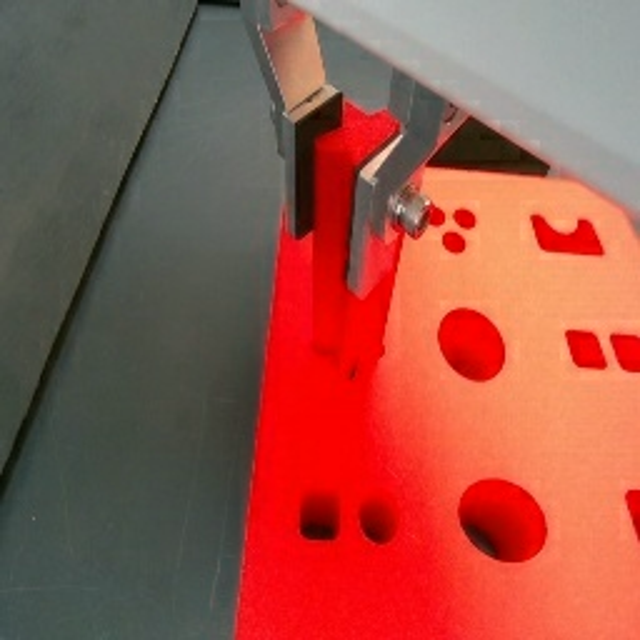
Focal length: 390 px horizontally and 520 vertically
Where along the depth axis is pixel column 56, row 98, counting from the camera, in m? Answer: 0.304
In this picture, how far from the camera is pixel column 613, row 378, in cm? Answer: 20.6
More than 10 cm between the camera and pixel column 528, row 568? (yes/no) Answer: Yes
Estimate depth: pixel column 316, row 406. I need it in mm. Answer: 194
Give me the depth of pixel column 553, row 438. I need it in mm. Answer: 190
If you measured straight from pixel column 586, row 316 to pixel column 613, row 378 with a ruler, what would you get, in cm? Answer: 3.2
